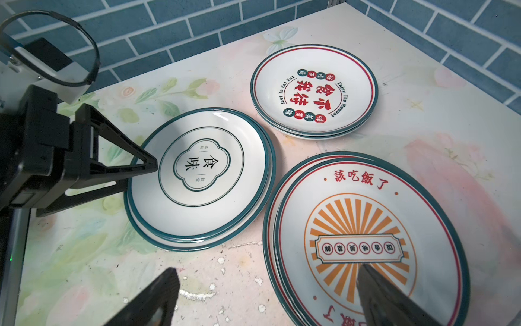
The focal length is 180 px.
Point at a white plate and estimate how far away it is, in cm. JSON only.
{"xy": [188, 200], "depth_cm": 24.0}
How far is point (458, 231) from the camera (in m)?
0.215
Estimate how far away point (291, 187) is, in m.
0.218
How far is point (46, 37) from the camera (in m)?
0.323
